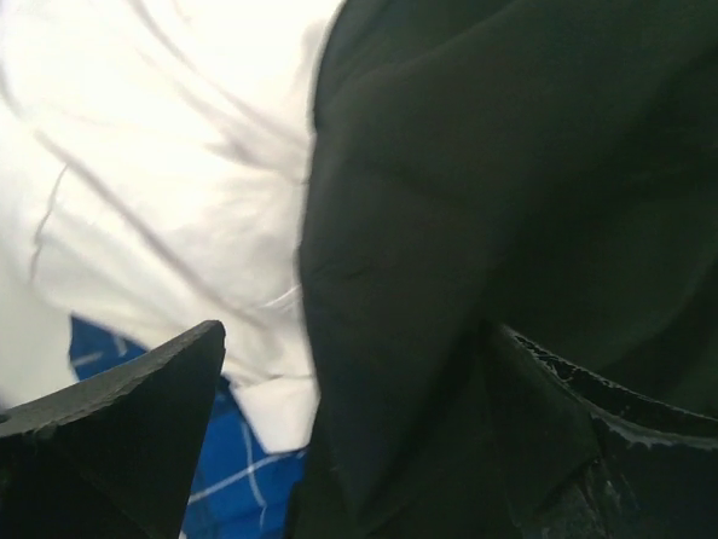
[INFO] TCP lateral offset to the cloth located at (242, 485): 8cm left.
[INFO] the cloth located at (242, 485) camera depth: 29cm.
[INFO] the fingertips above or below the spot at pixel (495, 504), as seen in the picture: Above.
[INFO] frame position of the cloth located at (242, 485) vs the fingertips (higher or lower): Lower.
